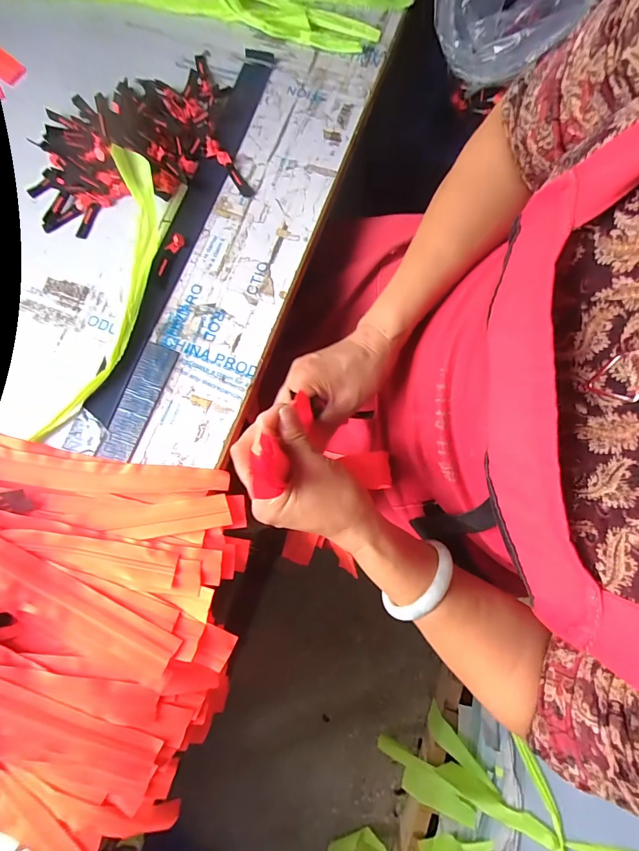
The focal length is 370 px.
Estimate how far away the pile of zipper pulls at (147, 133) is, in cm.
44.6
